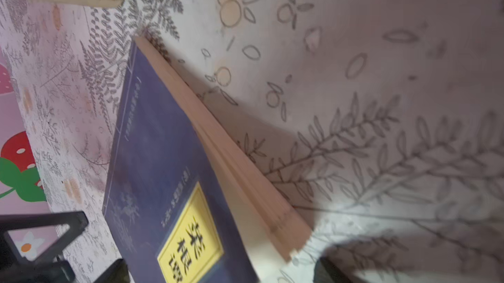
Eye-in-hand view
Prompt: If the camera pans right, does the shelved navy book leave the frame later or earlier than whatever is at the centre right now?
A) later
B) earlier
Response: B)

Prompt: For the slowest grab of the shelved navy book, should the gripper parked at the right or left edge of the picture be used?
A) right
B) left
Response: A)

